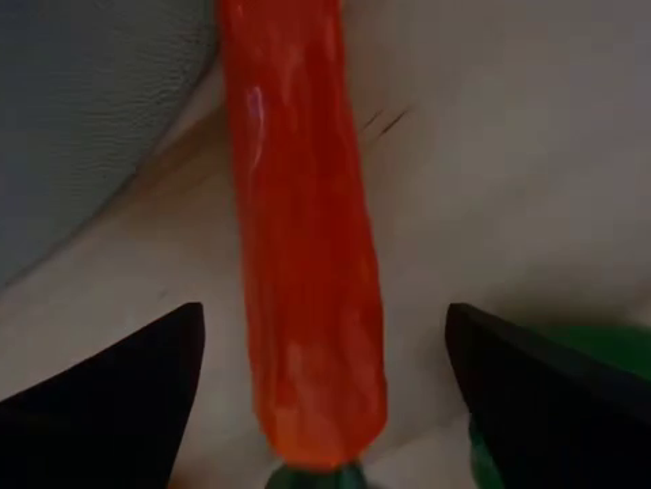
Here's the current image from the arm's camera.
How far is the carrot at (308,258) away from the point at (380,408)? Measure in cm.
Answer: about 4.6 cm
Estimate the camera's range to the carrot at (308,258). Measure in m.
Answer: about 0.097 m
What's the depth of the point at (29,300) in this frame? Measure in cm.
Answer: about 12.2 cm
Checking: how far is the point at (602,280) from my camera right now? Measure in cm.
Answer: about 15.6 cm
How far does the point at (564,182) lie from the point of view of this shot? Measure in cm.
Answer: about 13.7 cm
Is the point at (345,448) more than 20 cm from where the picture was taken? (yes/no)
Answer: no
